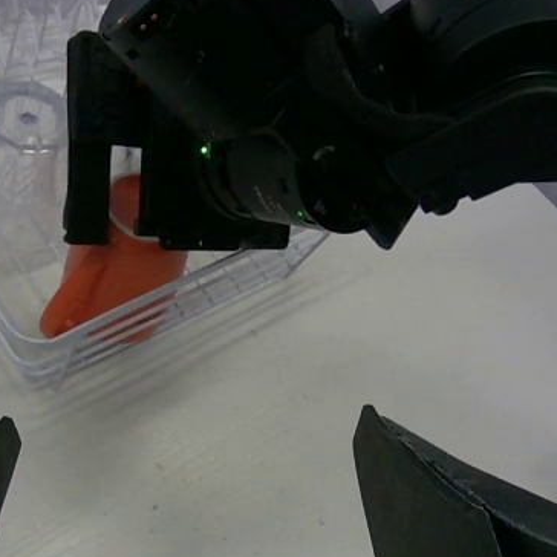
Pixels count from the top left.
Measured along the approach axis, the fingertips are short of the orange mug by 20.7 cm.
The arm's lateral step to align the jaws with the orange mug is 4.6 cm to the left.
